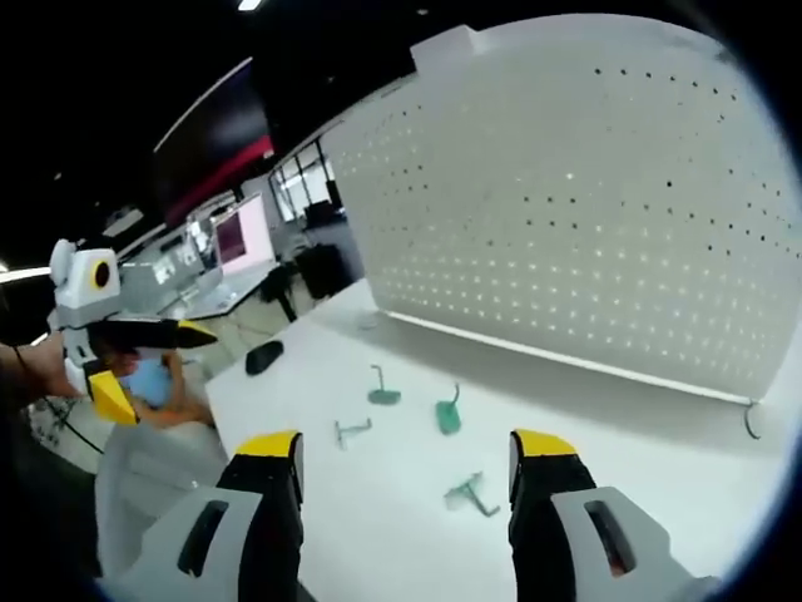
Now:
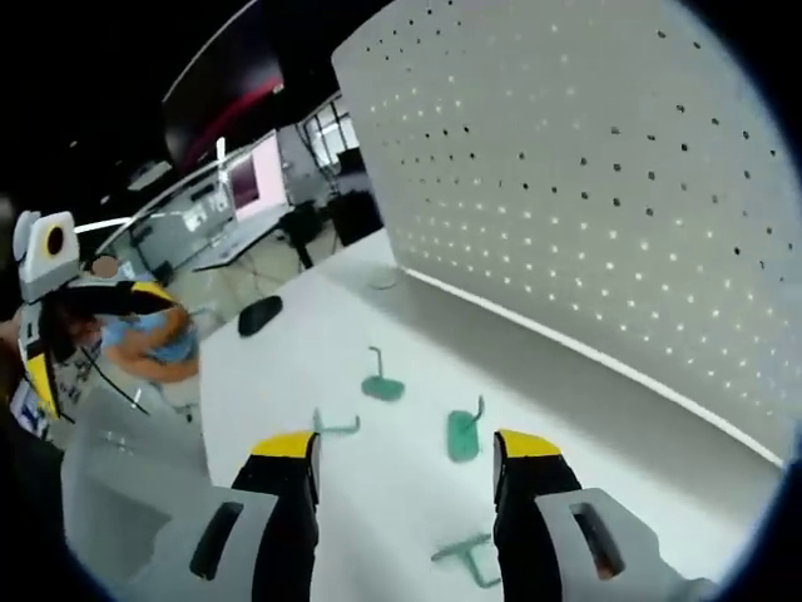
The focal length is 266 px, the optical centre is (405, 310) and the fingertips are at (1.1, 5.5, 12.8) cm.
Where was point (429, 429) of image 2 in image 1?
[425, 419]
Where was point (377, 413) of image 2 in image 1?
[383, 414]
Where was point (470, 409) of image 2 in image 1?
[450, 397]
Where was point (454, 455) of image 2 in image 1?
[445, 429]
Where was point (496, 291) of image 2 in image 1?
[473, 323]
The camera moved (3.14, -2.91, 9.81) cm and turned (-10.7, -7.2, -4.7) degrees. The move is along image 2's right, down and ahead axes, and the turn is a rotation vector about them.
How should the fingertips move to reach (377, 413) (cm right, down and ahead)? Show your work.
Same point in image 1: (383, 414)
Lens distortion: small
With the camera's turn undone = (383, 414) rotated by (10.7, 7.2, 4.7) degrees = (411, 359)
Disparity in y = 359 − 413 = -54 px
Pixels from centre = 359 − 310 = 49 px
Depth = (focal length × move down − pixels from centre × move ahead) ÷ disparity = (266 × (-2.91) − 49 × 9.81) ÷ (-54) = (-774.06 − 480.69) ÷ (-54) = -1254.75 ÷ (-54) = 23.2 cm
Right of the camera ≈ -2.6 cm
Down from the camera ≈ 9.5 cm
Offset = (right, down, depth) − fingertips = (-2.6, 9.5, 23.2) − (1.1, 5.5, 12.8) = (-3.7, 4.0, 10.4) cm
Between the fingers? no
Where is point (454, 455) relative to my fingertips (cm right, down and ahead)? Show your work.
Same point in image 1: (445, 429)
Lens distortion: significant, but it mostly cancels in the depth
With the camera's turn undone = (445, 429) rotated by (10.7, 7.2, 4.7) degrees = (469, 379)
Disparity in y = 379 − 455 = -76 px
Pixels from centre = 379 − 310 = 69 px
Depth = (focal length × move down − pixels from centre × move ahead) ÷ disparity = (266 × (-2.91) − 69 × 9.81) ÷ (-76) = (-774.06 − 676.89) ÷ (-76) = -1450.95 ÷ (-76) = 19.1 cm
Right of the camera ≈ 3.9 cm
Down from the camera ≈ 11.8 cm
Offset = (right, down, depth) − fingertips = (3.9, 11.8, 19.1) − (1.1, 5.5, 12.8) = (2.8, 6.3, 6.3) cm
Between the fingers? no
